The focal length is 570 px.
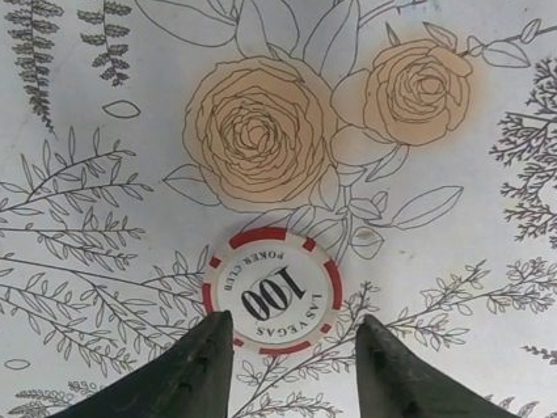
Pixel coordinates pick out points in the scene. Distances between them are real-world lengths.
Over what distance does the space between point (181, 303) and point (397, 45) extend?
93 mm

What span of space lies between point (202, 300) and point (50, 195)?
0.168 ft

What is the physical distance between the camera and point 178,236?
160 millimetres

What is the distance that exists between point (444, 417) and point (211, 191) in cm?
9.5

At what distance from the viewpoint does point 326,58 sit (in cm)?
14.2

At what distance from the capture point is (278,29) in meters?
0.140

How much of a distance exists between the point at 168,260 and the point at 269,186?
0.037m

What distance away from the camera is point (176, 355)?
109 mm

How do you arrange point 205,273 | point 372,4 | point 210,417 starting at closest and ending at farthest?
point 210,417
point 372,4
point 205,273

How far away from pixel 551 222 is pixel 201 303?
0.102 m

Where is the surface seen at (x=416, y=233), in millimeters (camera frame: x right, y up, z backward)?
(38, -7, -155)

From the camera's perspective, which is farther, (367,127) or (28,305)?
(28,305)

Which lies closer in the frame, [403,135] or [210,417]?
[210,417]

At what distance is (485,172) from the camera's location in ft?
0.487

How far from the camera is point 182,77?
0.146m

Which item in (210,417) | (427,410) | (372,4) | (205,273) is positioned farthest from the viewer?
(205,273)

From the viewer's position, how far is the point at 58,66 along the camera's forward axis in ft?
0.481

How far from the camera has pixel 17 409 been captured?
0.599 ft

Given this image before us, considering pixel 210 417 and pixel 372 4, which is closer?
pixel 210 417

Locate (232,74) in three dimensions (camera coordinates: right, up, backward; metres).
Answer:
(-0.011, 0.033, -0.144)

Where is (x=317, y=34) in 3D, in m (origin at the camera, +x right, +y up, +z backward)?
(0.010, 0.042, -0.140)

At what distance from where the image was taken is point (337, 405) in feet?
0.575
